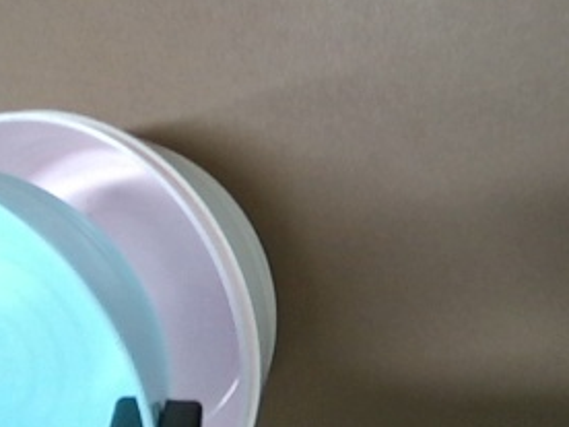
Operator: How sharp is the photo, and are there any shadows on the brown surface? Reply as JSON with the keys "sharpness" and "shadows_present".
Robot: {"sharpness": "slightly blurry", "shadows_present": true}
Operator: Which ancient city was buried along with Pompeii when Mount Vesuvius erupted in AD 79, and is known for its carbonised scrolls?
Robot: Herculaneum was buried along with Pompeii and is known for its carbonised scrolls.
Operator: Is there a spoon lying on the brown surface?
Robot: No, there is no spoon on the brown surface.
Operator: From where this photo was taken, how far away is the spot located at (252, 269)?
Robot: roughly 21.6 cm
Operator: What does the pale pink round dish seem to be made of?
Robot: It seems to be made of a smooth, slightly shiny material such as plastic or glazed ceramic.
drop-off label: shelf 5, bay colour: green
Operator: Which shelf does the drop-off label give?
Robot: The drop-off label gives shelf 5.
Operator: What's the z-distance of the point at (135, 27) from the camera?
Robot: roughly 23.8 cm
